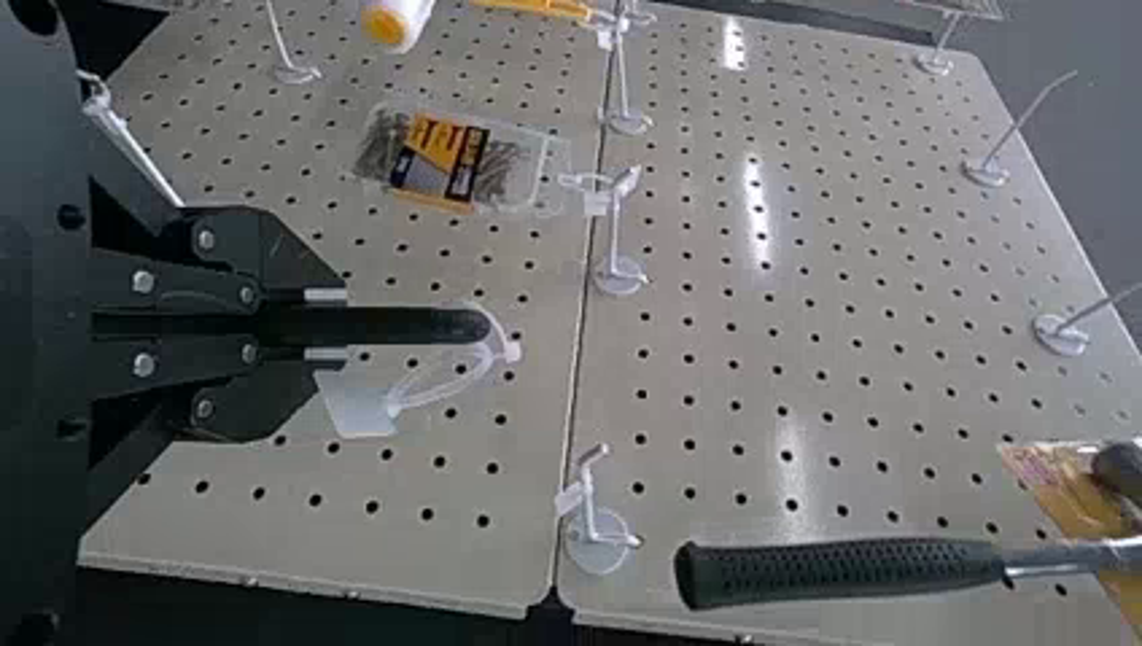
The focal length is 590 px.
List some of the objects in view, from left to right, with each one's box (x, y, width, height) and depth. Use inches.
- white metal pegboard hook: [264, 0, 57, 86], 19.4 in
- clear plastic box of nails: [350, 94, 221, 124], 12.5 in
- white metal pegboard hook: [555, 444, 89, 132], 11.9 in
- white metal pegboard hook: [558, 167, 91, 129], 15.9 in
- white metal pegboard hook: [913, 11, 51, 64], 24.5 in
- white metal pegboard hook: [962, 70, 115, 118], 20.3 in
- white metal pegboard hook: [1032, 280, 110, 78], 16.3 in

